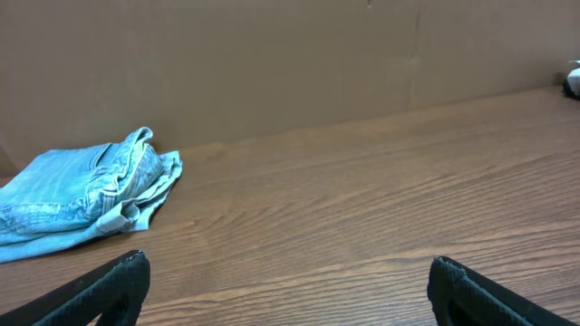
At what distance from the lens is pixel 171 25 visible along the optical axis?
48.8 centimetres

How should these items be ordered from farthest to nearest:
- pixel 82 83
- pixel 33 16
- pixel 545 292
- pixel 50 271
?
pixel 82 83 > pixel 33 16 > pixel 50 271 > pixel 545 292

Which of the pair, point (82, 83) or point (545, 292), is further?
point (82, 83)

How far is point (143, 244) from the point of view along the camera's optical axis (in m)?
0.365

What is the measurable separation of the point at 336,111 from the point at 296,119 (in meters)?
0.086

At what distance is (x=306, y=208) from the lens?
1.286ft

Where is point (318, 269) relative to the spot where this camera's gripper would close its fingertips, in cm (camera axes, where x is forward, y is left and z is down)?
(20.8, -2.9, 7.5)

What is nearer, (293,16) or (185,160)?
(293,16)

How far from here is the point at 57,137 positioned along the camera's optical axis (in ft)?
1.826

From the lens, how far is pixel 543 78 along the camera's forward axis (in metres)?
0.668

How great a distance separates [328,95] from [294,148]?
0.458 feet

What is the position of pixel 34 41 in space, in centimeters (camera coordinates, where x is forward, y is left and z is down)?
(47.0, 41.4, -19.7)

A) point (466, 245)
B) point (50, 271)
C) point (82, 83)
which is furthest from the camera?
point (82, 83)

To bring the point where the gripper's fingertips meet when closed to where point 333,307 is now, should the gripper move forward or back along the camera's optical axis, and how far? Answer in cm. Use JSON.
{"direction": "forward", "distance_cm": 16.9}

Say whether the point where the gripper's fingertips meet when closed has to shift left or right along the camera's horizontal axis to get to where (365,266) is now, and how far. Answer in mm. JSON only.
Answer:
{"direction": "right", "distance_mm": 76}

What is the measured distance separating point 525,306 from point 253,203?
369mm

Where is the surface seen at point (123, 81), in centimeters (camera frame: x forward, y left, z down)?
(52.3, 30.1, -14.6)

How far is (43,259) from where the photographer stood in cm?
36.1

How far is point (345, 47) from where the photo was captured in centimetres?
55.5

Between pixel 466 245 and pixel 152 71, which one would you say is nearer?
pixel 466 245

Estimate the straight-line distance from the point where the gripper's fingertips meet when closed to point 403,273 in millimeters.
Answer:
233

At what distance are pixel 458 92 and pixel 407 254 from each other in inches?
19.37

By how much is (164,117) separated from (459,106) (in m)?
0.612

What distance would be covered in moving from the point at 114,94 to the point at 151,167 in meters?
0.186

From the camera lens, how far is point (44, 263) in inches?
13.95

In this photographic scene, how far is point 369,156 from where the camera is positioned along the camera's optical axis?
1.623ft

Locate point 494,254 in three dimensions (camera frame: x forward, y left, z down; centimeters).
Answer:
(29.3, -20.4, 9.2)
